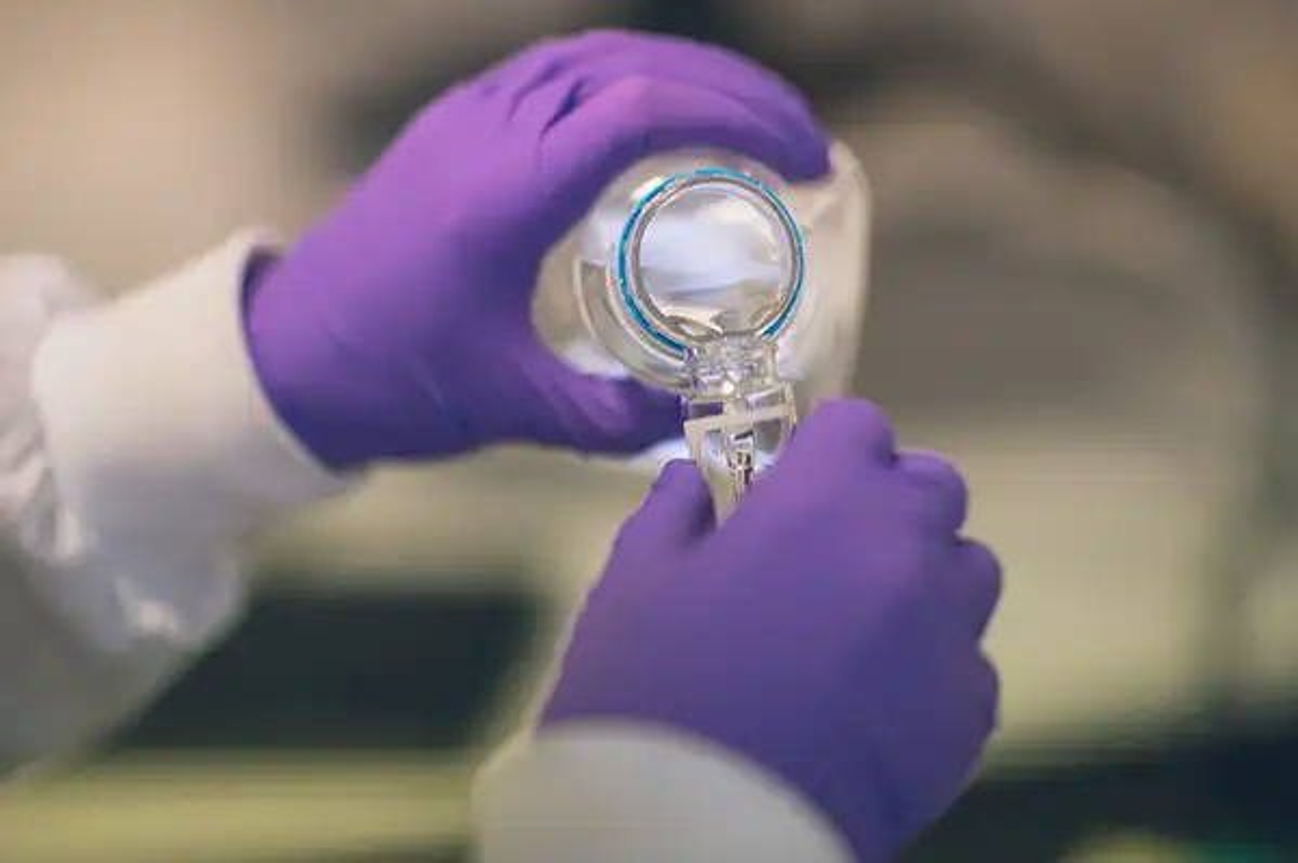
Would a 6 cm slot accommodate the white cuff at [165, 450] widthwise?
no
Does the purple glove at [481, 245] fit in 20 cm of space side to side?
yes
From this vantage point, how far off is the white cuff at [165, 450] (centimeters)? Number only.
58.8
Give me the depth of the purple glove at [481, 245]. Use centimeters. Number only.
56.1
